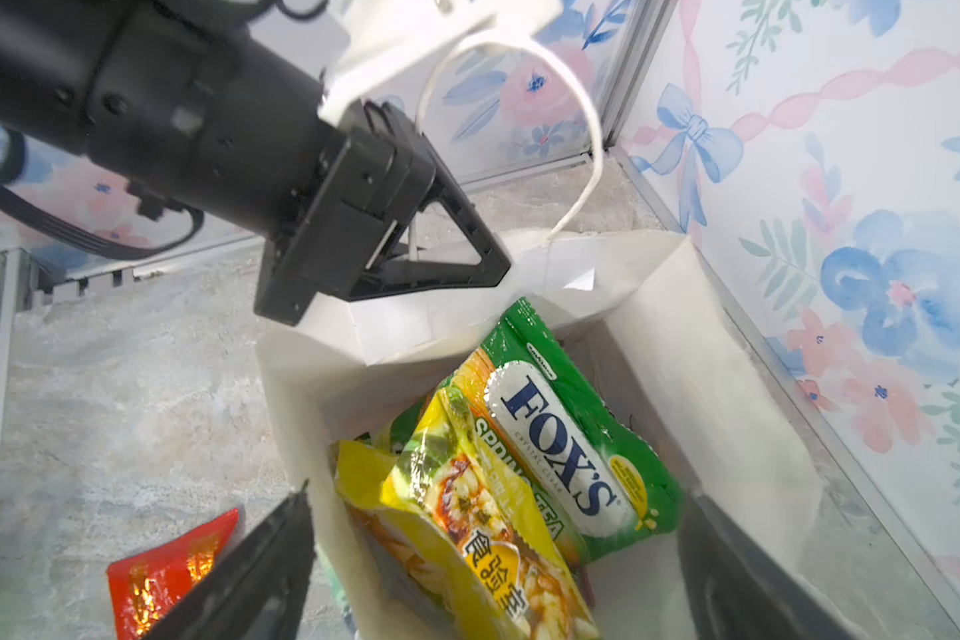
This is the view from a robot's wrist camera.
[request] Is the green packet at pixel column 605, row 489 sitting left or right of the fingertips? Reply in plain English.
[reply] That's right.
[request] lateral/vertical alignment correction for the red packet at pixel column 153, row 578
[millimetres] Reply in plain English.
[reply] Jog 244 mm left and 245 mm down.
[request] How far does the arm still need to advance before the fingertips are even with the green packet at pixel column 605, row 489? [millimetres] Reply in plain English.
[reply] Roughly 98 mm.
[request] Is the yellow snack packet at pixel column 445, row 506 further left than the gripper is? (yes/no)
[reply] Yes
[request] Tell me the distance from the camera to the yellow snack packet at pixel column 445, row 506. [millimetres] Reply in plain English.
[reply] About 182 mm.
